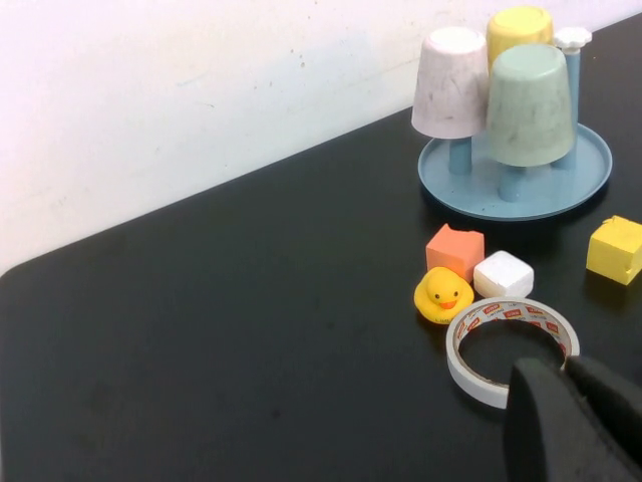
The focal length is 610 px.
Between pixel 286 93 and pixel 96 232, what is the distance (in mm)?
274

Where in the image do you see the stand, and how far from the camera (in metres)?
[521,195], 0.610 metres

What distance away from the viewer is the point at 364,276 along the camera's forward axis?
571 mm

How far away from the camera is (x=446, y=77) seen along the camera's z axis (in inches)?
22.08

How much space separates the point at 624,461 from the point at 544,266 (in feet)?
1.611

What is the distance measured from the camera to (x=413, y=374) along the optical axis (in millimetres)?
478

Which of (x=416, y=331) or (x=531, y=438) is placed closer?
(x=531, y=438)

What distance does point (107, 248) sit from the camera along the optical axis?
665 mm

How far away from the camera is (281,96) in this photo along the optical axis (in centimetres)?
73.1

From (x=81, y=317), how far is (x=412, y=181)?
37.0cm

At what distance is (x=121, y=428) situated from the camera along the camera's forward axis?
1.569 feet

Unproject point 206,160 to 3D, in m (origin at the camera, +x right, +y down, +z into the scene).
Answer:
(-0.139, -0.104, 0.725)

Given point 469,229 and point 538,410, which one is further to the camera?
point 469,229

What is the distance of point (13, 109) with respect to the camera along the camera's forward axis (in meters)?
0.596

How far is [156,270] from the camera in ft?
2.046

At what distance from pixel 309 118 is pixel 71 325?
0.372 metres

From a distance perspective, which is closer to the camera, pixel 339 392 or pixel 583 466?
pixel 583 466

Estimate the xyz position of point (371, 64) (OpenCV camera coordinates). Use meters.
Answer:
(0.060, -0.229, 0.769)
